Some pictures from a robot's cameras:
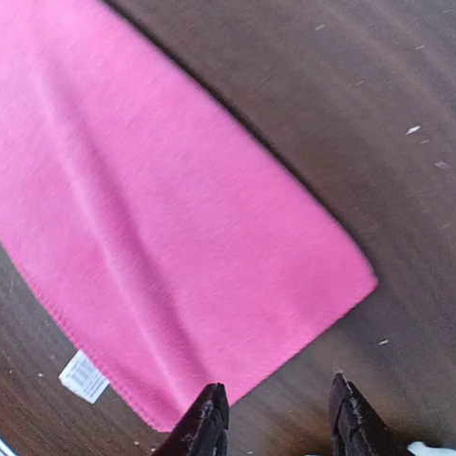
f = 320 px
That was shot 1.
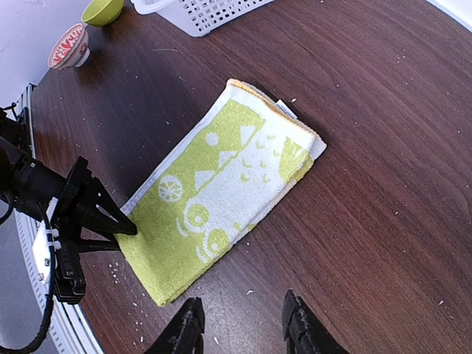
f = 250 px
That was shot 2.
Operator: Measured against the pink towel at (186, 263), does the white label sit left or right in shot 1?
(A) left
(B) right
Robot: A
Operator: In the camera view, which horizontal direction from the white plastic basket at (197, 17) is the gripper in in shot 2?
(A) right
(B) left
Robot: A
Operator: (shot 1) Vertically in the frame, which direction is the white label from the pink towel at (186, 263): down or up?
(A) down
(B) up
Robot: A
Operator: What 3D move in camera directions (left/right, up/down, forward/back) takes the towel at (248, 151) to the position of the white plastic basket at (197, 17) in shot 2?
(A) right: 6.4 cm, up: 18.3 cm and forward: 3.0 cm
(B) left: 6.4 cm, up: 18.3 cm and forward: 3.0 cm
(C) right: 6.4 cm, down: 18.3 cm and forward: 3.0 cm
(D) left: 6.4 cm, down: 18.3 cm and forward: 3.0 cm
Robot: B
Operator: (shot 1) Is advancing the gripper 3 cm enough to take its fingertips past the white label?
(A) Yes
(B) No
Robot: B
